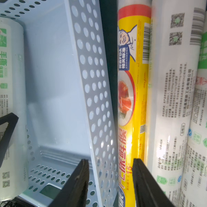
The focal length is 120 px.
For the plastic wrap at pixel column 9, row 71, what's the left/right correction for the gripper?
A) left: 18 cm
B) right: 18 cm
A
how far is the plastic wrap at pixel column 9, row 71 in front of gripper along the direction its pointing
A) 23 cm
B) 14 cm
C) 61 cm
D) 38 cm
B
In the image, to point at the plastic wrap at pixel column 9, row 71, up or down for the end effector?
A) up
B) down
A
